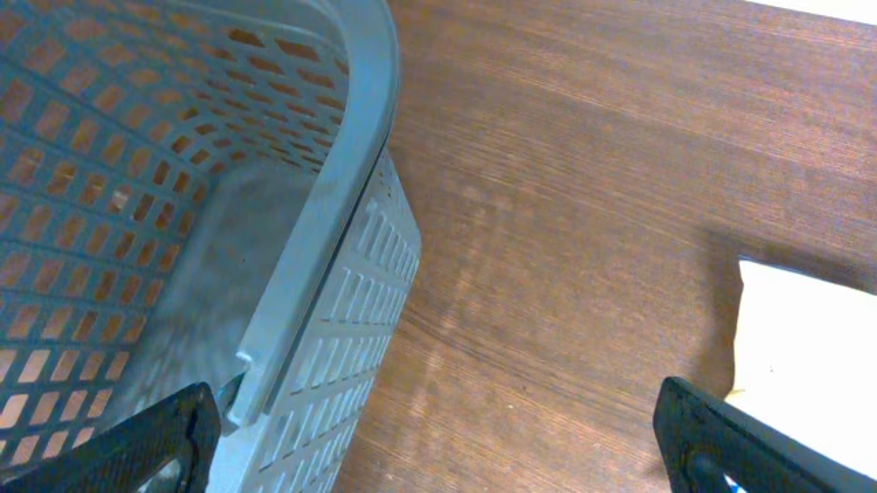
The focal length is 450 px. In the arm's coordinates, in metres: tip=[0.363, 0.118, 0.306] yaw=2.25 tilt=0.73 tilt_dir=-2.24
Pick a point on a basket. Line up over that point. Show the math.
Basket: pixel (211, 237)
Where the gripper would land: (505, 371)
Error right in the picture ~ -0.284 m
Error up in the picture ~ 0.124 m
Picture right, in the arm's axes = (cos(yaw), sin(yaw)) = (cos(2.25), sin(2.25)) = (-0.628, 0.778)
Picture up, in the arm's axes = (-sin(yaw), cos(yaw)) = (-0.778, -0.628)
Move = error right * picture right + error up * picture up = -0.284 * (-0.628, 0.778) + 0.124 * (-0.778, -0.628) = (0.082, -0.299) m
Goal = tip + move = (0.363, 0.118) + (0.082, -0.299) = (0.445, -0.181) m
Distance to move = sqrt(0.082**2 + (-0.299)**2) = 0.310 m
Lined up already (within 0.02 m)? 0.310 >= 0.02, so no
